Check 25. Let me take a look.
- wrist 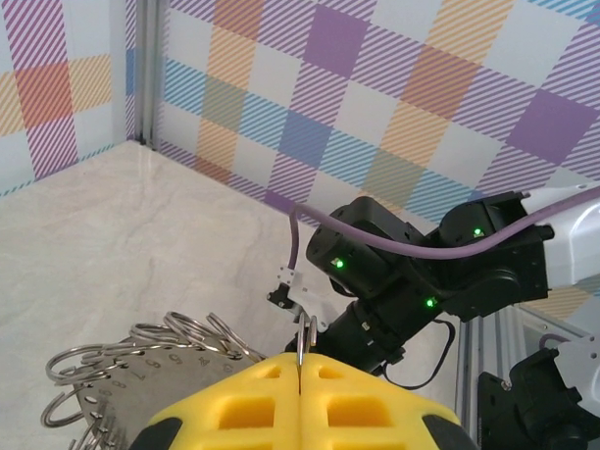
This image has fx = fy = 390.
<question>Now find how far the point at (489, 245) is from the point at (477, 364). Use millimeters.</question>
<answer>roughly 380 mm</answer>
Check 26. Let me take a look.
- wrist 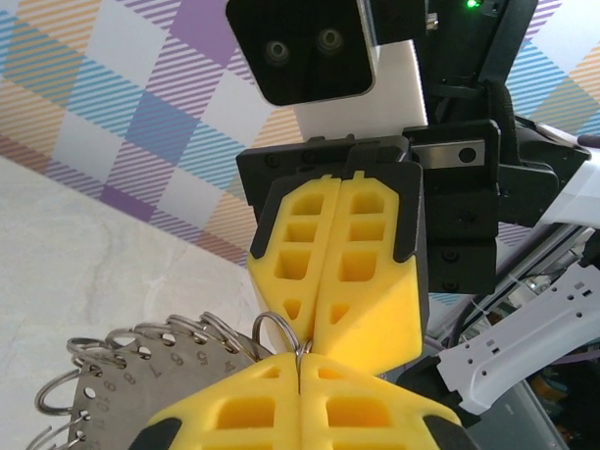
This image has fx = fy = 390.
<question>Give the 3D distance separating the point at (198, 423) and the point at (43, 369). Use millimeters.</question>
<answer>roughly 376 mm</answer>
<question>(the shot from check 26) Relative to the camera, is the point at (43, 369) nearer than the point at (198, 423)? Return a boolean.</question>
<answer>false</answer>
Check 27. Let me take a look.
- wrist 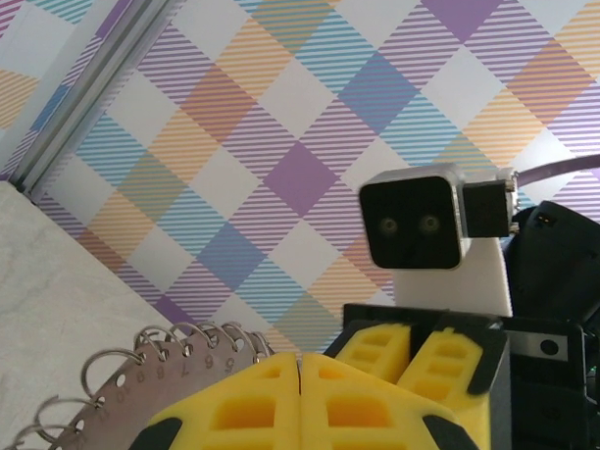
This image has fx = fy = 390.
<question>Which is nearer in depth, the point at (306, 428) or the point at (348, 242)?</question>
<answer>the point at (306, 428)</answer>
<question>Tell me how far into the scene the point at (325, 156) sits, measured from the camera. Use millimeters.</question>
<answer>roughly 611 mm</answer>
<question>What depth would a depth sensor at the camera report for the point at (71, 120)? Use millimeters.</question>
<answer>roughly 598 mm</answer>
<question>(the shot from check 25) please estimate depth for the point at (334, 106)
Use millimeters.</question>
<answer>roughly 669 mm</answer>
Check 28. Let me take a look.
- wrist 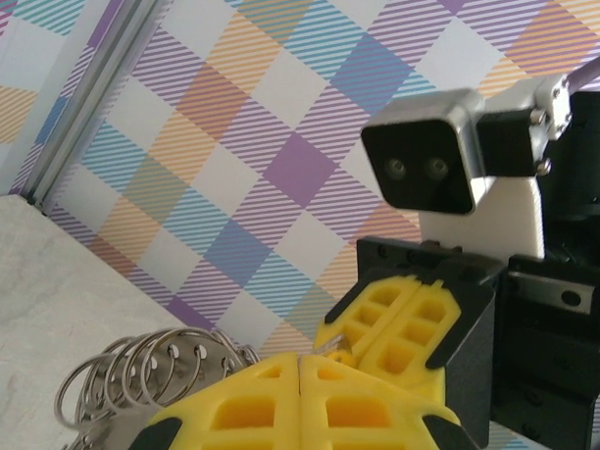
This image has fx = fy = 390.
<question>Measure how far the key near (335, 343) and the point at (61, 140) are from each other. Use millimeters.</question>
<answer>roughly 653 mm</answer>
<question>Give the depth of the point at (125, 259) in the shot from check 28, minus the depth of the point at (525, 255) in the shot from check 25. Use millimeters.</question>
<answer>416 mm</answer>
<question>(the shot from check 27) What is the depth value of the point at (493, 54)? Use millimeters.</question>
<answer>roughly 563 mm</answer>
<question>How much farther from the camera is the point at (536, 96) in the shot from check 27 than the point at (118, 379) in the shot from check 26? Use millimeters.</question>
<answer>443 mm</answer>
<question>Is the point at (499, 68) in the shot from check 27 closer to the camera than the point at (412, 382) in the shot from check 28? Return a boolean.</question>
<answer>false</answer>
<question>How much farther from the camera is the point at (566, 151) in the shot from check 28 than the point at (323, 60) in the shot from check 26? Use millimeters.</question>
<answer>58 mm</answer>
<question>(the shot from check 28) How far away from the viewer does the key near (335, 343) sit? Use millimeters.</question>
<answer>roughly 132 mm</answer>
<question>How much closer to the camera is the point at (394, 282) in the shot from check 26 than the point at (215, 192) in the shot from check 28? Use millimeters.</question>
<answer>540 mm</answer>
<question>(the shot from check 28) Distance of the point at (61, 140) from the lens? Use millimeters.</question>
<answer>roughly 618 mm</answer>
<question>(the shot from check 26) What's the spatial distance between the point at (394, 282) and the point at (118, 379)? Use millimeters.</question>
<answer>roughly 97 mm</answer>
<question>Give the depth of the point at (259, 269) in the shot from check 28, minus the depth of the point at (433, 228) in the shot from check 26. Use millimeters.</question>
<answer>501 mm</answer>
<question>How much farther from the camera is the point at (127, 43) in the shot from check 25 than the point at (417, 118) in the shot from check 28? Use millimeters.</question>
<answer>558 mm</answer>
